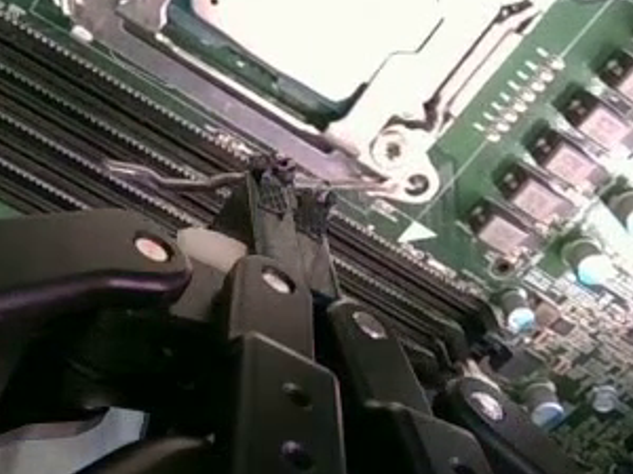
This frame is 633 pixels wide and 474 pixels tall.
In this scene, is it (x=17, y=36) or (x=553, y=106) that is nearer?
(x=17, y=36)

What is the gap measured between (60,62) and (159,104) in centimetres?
2.2

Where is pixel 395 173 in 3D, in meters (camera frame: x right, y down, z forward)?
(0.017, -0.014, 0.186)

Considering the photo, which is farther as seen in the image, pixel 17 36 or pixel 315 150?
pixel 315 150

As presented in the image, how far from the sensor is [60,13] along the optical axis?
0.17m

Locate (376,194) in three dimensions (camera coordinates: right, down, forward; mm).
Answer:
(13, -9, 194)

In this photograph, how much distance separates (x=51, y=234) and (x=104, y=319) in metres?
0.01

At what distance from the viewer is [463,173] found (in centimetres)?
19.3

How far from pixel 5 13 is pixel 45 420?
0.10 metres

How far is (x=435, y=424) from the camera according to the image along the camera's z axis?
0.344 ft

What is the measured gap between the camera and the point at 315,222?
6.12 inches

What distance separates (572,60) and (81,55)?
0.335ft

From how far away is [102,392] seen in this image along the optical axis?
0.11m

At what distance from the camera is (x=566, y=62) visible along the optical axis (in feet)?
0.60

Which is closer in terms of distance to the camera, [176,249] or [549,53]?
[176,249]

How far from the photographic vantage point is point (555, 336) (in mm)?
219

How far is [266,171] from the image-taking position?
0.529 feet

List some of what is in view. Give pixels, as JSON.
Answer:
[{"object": "thin wire lever", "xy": [207, 184]}]
